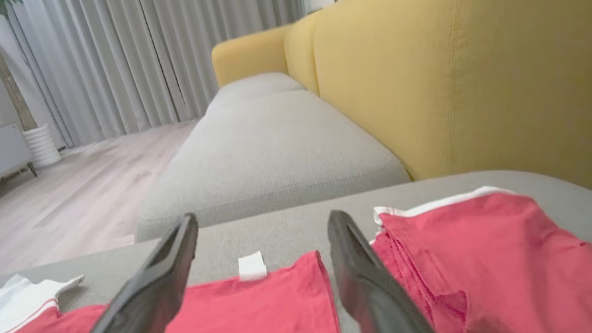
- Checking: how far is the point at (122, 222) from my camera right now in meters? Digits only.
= 1.39
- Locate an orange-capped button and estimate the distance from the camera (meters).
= orange-capped button not visible
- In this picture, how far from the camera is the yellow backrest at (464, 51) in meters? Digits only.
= 0.52
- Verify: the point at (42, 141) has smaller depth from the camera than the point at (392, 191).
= no
